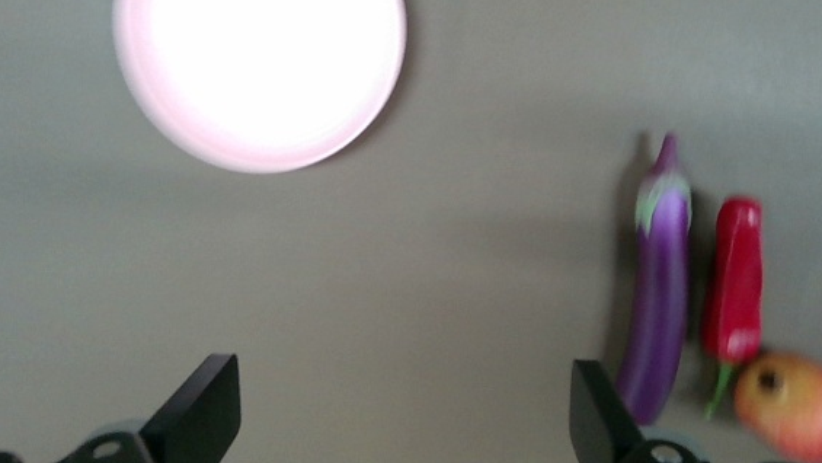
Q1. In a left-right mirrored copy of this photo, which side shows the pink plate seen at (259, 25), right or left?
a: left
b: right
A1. b: right

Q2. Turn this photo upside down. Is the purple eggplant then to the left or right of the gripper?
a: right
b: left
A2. b: left

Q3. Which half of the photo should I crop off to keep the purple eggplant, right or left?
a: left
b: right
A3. a: left

